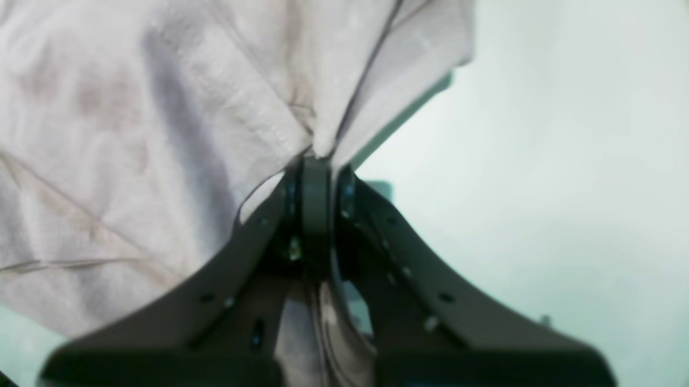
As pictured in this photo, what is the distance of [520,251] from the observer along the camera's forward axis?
0.450 ft

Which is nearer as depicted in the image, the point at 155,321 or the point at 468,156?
the point at 155,321

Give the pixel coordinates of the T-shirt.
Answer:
[135, 135]

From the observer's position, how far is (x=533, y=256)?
13.6cm

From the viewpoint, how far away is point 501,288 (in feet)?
0.460

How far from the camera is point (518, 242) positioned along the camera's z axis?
13.7 centimetres

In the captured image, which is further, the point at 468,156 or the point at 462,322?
the point at 468,156

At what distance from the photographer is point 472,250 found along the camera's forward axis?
5.54 inches

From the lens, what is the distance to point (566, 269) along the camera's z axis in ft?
0.438

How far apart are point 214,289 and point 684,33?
7.68 inches

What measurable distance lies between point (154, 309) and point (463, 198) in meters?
0.126

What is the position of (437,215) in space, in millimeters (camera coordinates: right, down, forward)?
(44, 10, 141)

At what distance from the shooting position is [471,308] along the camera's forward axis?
55mm

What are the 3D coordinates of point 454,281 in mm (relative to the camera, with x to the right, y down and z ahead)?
(23, 18, 62)

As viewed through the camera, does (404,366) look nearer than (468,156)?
Yes

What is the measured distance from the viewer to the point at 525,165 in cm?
13.2
